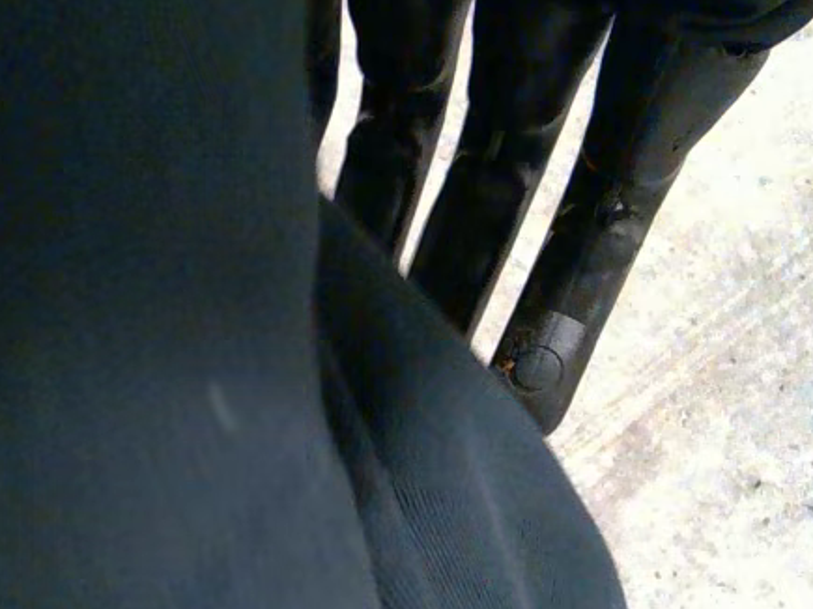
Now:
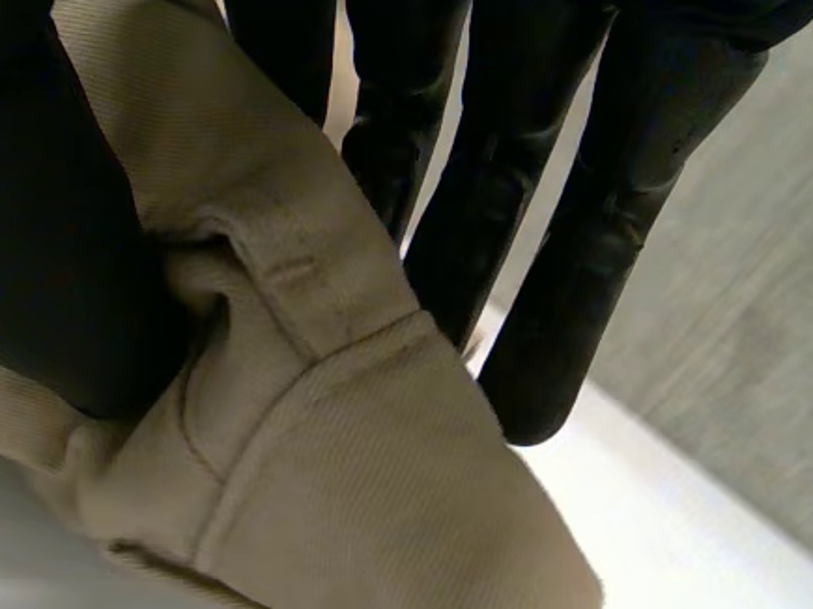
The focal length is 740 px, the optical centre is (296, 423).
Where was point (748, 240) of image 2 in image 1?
[645, 357]
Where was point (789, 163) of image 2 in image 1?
[694, 293]
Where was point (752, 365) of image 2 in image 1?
[626, 480]
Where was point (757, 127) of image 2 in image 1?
[672, 251]
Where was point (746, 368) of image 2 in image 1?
[620, 482]
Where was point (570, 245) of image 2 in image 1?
on the gripper
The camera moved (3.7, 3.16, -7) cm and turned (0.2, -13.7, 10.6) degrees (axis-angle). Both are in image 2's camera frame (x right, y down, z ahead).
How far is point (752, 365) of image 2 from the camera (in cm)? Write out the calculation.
In image 1: (626, 480)
Lens distortion: small
With the camera's turn undone = (626, 480) rotated by (-0.2, 13.7, -10.6) degrees = (874, 402)
Disparity in x = 874 - 752 = 122 px
Pixels from centre = 874 - 296 = 578 px
Depth = (focal length × move right - pixels from centre × move ahead) / disparity = (740 × 3.7 - 578 × (-7)) / 122 = (2738 - (-4046)) / 122 = 6784 / 122 = 55.6 cm
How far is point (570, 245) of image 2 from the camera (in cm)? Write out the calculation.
In image 1: it moves with the camera, so can't triangulate
Depth ≈ 11.6 cm
